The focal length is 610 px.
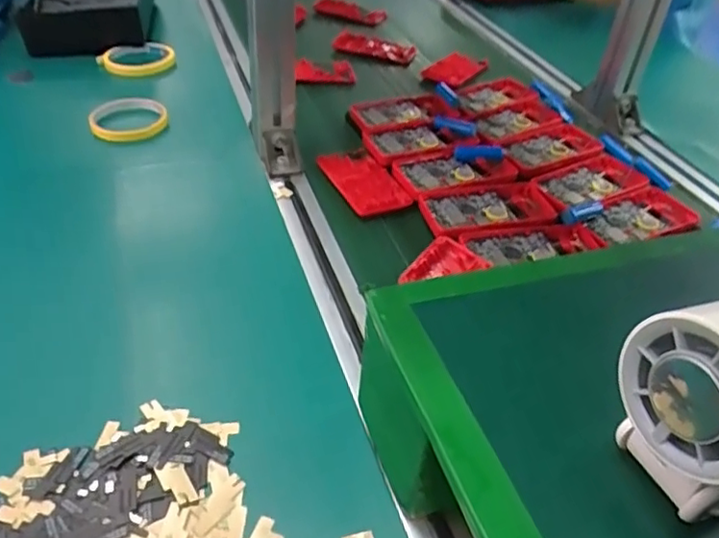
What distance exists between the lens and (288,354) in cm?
136.7

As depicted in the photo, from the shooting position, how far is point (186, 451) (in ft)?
1.261

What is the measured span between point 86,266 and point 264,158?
73.3 cm

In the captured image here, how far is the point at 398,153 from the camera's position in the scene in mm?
645

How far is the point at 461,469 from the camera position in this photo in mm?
274

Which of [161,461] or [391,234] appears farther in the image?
[391,234]

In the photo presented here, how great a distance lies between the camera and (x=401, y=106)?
71.3cm

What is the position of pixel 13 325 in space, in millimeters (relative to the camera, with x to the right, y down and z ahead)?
(-710, 115, 1248)

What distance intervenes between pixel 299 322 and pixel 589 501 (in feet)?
3.486

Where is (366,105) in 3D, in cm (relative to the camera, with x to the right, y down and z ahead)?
(0.8, -19.3, 71.4)

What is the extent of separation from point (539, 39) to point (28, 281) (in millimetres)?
1063

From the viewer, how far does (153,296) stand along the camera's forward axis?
4.232ft

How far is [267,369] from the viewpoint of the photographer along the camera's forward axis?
1403 millimetres

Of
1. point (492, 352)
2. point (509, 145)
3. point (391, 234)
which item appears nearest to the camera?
point (492, 352)

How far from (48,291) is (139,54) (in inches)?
23.92

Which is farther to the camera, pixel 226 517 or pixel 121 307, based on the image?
pixel 121 307

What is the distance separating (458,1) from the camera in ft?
3.571

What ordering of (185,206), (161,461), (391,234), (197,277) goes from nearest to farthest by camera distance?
(161,461), (391,234), (185,206), (197,277)

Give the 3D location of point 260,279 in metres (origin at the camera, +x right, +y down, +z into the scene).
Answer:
(-0.208, 0.021, 1.281)

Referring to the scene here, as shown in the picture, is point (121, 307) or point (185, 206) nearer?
point (185, 206)

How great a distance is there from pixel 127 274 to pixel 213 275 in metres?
0.173

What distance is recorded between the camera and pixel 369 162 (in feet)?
2.108

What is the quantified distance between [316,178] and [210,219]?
58.9 centimetres
